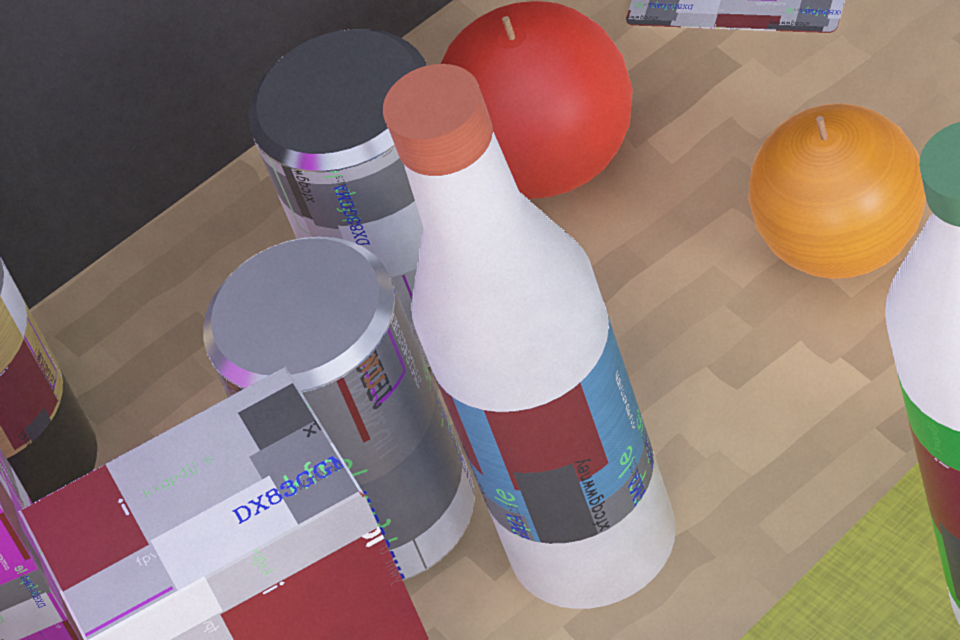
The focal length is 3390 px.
Find the distance between the can seen at (350, 382) and the camera.
Answer: 111.0 cm
The bottle seen at (526, 359) — depth?
Answer: 106.5 cm
Can you estimate how far the can seen at (350, 382) is from the bottle seen at (526, 359)?
Answer: 7.3 cm
How long would a straight line from the surface at (223, 409) to the surface at (459, 530) be?
Answer: 15.9 cm
